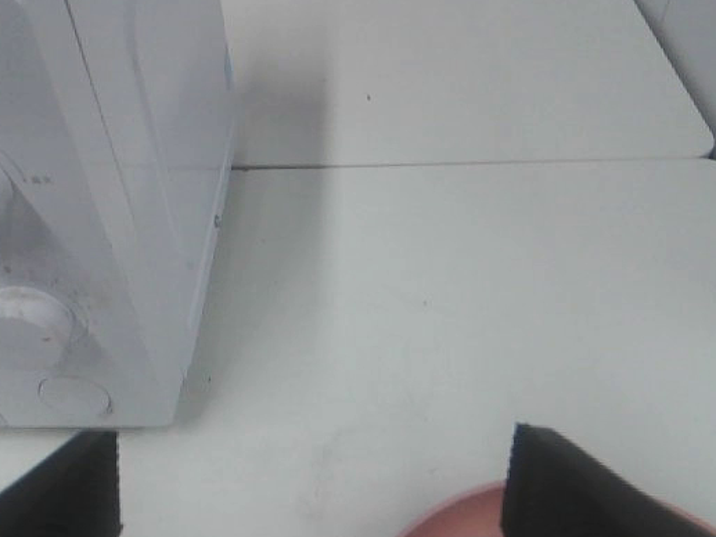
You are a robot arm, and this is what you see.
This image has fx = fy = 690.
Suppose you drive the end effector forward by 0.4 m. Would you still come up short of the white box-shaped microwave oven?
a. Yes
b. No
b

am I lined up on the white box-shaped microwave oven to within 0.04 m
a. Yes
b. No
b

